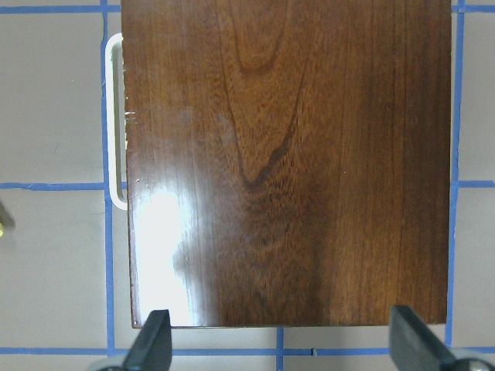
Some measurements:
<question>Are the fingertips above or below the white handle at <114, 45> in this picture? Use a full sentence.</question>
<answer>In the picture, the fingertips are below the white handle at <114, 45>.</answer>
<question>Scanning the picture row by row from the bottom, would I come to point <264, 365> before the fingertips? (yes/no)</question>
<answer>Yes.</answer>
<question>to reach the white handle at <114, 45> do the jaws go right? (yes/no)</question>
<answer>no</answer>
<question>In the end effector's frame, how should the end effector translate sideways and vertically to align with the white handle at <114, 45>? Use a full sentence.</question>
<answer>The alignment correction needed for the white handle at <114, 45> in the tool frame is 14.6 centimetres to the left and 17.2 centimetres up.</answer>
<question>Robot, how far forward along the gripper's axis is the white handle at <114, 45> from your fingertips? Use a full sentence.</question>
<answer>The along-axis distance from the fingertips to the white handle at <114, 45> works out to 20.7 centimetres.</answer>
